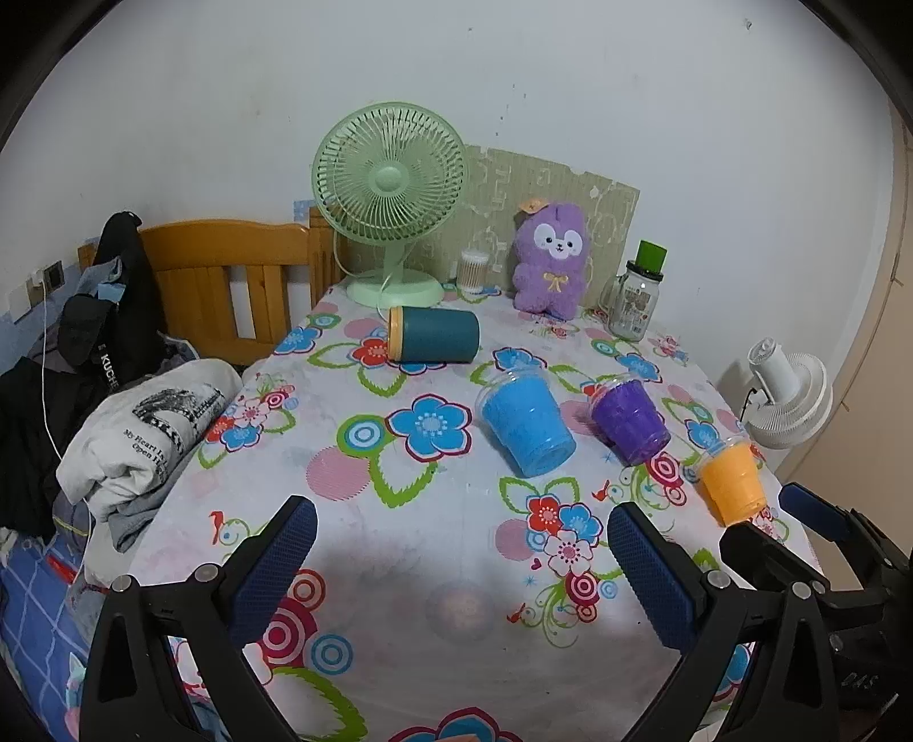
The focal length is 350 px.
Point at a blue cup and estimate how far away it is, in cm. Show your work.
Location: (526, 421)
Endpoints: (495, 439), (558, 408)
Span in pixels = sqrt((558 - 495)^2 + (439 - 408)^2) = 70 px
Actual span ≈ 6.3 cm
Depth = focal length * actual span / span in pixels = 350 * 6.3 / 70 = 31.5 cm
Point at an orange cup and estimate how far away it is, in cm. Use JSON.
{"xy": [732, 483], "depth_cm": 26.3}
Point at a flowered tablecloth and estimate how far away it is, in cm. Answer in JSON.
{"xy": [434, 577], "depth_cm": 22.0}
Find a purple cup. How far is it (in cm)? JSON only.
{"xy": [629, 421], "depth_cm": 31.8}
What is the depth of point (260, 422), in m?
0.309
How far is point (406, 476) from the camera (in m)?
0.289
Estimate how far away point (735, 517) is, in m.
0.260
